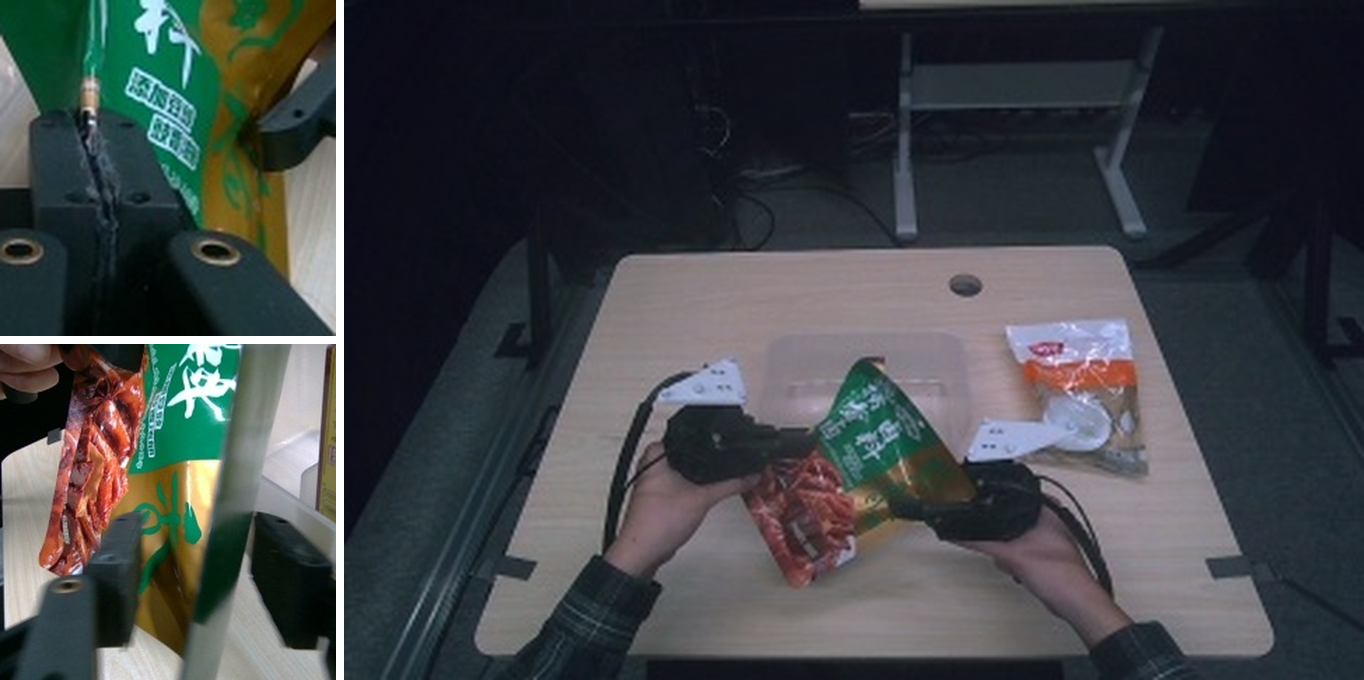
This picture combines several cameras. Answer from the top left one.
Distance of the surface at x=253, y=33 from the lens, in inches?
The camera is 6.8 inches from the surface at x=253, y=33.
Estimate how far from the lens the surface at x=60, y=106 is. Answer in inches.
5.3 inches, roughly.
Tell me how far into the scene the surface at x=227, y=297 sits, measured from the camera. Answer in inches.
I'd estimate 2.7 inches.
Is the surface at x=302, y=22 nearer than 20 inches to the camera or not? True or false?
true
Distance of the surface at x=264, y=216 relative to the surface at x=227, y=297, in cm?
The distance is about 13.1 centimetres.
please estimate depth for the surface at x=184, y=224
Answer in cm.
About 8.9 centimetres.
